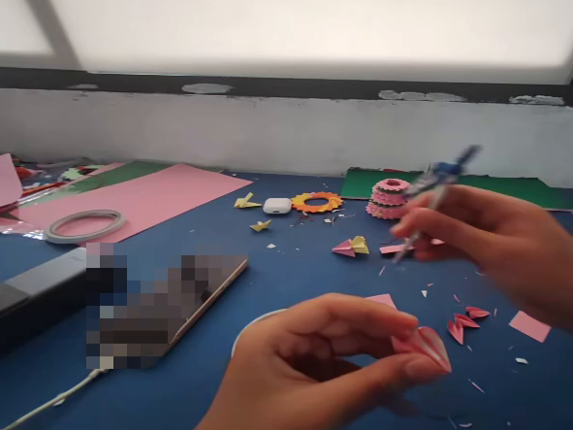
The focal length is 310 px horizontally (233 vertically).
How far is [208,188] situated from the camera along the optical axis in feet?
2.02

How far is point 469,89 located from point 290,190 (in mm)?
394

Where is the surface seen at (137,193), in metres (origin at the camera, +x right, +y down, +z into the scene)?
(-0.251, -0.052, 0.597)

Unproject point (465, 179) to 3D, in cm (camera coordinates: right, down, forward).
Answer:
(36.8, -9.7, 58.8)

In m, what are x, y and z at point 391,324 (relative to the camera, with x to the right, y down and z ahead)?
(0.046, 0.063, 0.135)

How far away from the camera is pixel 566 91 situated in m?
0.45

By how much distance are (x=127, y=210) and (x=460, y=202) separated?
504mm

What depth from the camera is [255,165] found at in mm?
702

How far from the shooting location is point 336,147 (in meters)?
0.63

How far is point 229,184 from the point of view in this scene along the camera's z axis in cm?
62.8

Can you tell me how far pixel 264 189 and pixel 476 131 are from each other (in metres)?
0.42

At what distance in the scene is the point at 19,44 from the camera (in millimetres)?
656

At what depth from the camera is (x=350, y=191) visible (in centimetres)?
56.2

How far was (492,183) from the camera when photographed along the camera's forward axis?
1.882ft

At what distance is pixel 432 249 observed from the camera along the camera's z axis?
7.21 inches

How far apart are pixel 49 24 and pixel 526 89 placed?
84.7cm
